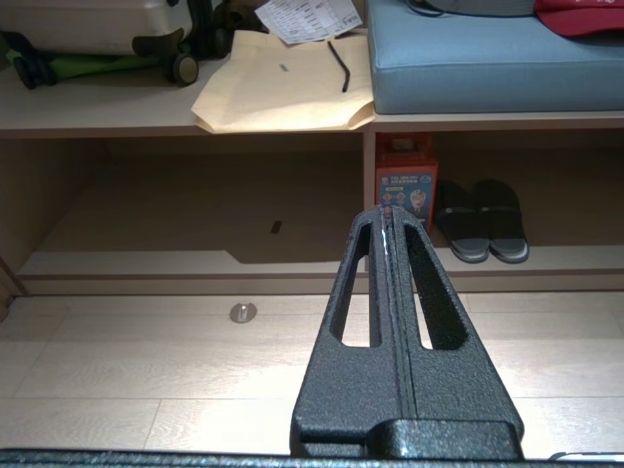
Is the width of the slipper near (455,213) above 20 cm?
no
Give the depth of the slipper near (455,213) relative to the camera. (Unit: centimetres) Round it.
From where the picture was taken, the slipper near (455,213) is about 100 cm away.
